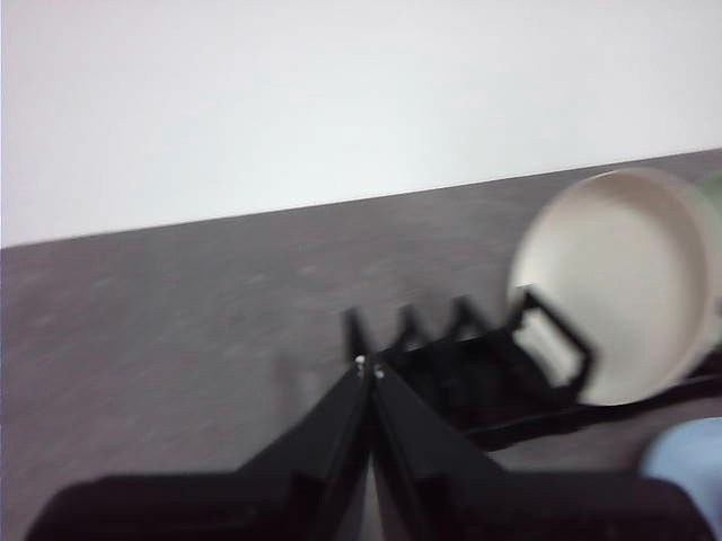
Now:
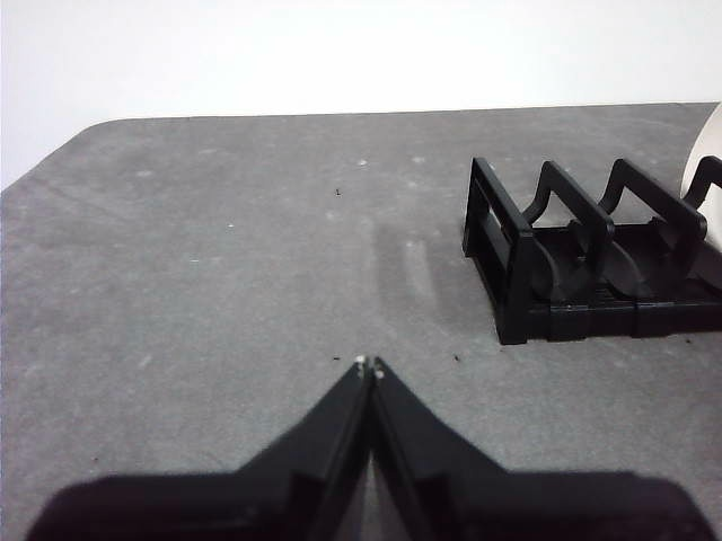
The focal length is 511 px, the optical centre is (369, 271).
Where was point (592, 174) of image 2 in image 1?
[450, 271]
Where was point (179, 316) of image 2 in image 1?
hidden
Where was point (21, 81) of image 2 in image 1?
out of view
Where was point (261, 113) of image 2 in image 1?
[151, 224]
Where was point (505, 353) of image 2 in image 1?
hidden
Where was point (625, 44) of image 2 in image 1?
[470, 136]
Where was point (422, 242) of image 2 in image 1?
[314, 373]
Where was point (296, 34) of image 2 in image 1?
[177, 153]
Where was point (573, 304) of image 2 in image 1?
hidden
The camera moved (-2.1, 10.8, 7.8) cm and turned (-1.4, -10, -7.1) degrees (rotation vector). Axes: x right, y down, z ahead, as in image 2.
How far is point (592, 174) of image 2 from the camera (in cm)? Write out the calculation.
Same point in image 1: (450, 271)
Lens distortion: small
Without the rotation = (450, 271) rotated by (1.4, 10, 7.1) degrees = (545, 274)
Shift in y = 274 − 174 = 100 px
Pixels from centre = 274 − 271 = 3 px
Depth = (focal length × move down − pixels from centre × move ahead) / shift = (511 × 10.8 − 3 × 7.8) / 100 = (5518.8 − 23.4) / 100 = 5495.4 / 100 = 55.0 cm
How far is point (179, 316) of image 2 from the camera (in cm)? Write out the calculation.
Same point in image 1: hidden, so can't triangulate
Depth ≈ 34.6 cm
